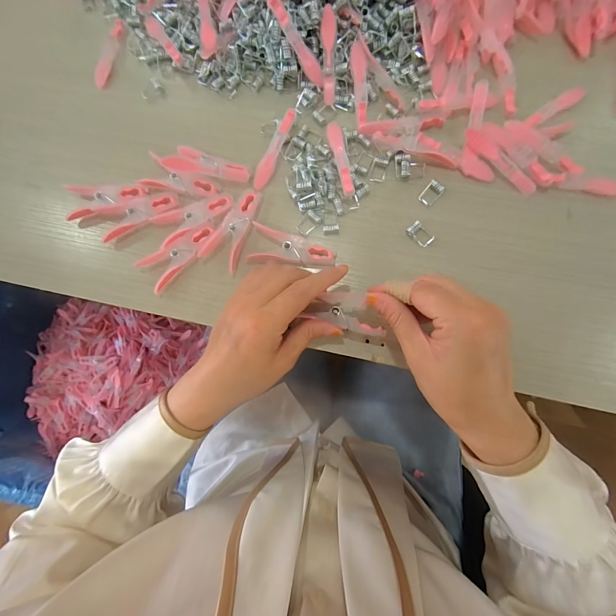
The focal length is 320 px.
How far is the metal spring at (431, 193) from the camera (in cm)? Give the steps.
Endpoints: (440, 182), (422, 204)
Actual span ~ 2.6 cm
Span in pixels = sqrt((440 - 422)**2 + (204 - 182)**2) = 28 px
Depth = focal length * actual span / span in pixels = 320 * 2.6 / 28 = 29.7 cm
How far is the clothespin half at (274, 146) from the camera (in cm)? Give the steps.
Endpoints: (295, 110), (255, 190)
Actual span ~ 8.4 cm
Span in pixels = sqrt((295 - 255)**2 + (190 - 110)**2) = 89 px
Depth = focal length * actual span / span in pixels = 320 * 8.4 / 89 = 30.2 cm
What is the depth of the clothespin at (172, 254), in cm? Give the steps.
Endpoints: (211, 225), (156, 294)
Actual span ~ 8.1 cm
Span in pixels = sqrt((211 - 156)**2 + (294 - 225)**2) = 88 px
Depth = focal length * actual span / span in pixels = 320 * 8.1 / 88 = 29.5 cm
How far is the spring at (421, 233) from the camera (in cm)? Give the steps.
Endpoints: (410, 225), (430, 245)
Actual span ~ 2.5 cm
Span in pixels = sqrt((430 - 410)**2 + (245 - 225)**2) = 28 px
Depth = focal length * actual span / span in pixels = 320 * 2.5 / 28 = 28.6 cm
